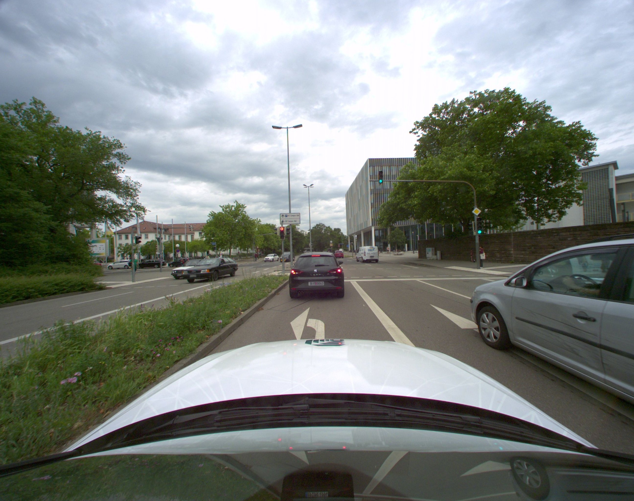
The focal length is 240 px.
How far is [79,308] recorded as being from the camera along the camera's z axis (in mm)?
7923

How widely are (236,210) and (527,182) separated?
45.9 metres

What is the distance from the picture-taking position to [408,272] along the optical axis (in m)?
15.1

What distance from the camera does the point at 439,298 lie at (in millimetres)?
7065

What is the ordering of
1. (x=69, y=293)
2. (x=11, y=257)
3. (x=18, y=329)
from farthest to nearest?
1. (x=11, y=257)
2. (x=69, y=293)
3. (x=18, y=329)

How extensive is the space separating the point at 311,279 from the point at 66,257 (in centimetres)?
2307

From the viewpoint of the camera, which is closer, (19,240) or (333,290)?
(333,290)

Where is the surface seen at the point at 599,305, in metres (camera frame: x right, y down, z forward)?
(2.55, 0.52, 2.18)

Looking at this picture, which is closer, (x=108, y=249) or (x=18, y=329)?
(x=18, y=329)

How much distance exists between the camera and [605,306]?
2122 millimetres

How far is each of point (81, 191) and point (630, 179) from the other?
76.2 meters

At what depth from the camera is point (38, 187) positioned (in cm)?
1907

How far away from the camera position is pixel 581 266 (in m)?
2.46

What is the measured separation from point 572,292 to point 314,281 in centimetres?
530

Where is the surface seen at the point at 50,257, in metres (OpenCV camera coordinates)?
(-20.54, 0.63, 17.96)

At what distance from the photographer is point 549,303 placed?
2650 millimetres

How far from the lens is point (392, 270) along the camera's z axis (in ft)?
55.2

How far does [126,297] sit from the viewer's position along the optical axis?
379 inches

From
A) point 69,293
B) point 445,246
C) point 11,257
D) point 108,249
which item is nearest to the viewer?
point 69,293

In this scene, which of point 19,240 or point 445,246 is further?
point 445,246

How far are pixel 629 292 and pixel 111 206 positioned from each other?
35.2 meters

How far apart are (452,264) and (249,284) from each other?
17.6 meters

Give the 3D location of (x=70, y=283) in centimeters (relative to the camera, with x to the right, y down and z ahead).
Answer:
(-1232, 166, 1163)
